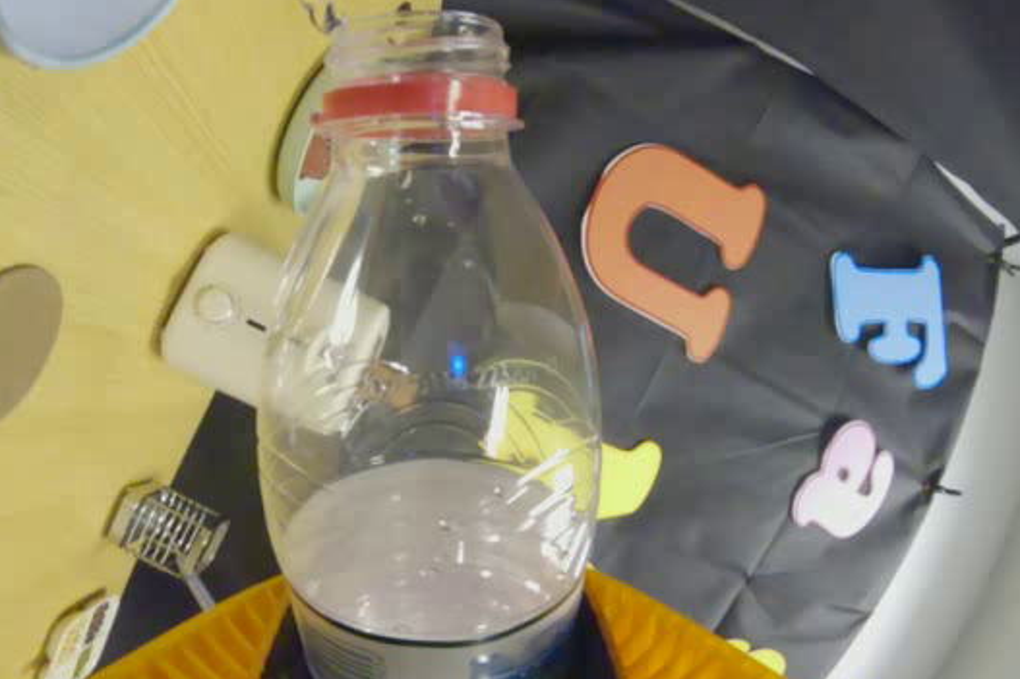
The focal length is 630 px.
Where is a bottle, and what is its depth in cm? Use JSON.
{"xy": [428, 364], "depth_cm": 9.0}
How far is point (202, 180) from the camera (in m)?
0.49
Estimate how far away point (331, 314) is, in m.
0.09
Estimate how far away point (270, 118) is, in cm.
54.7
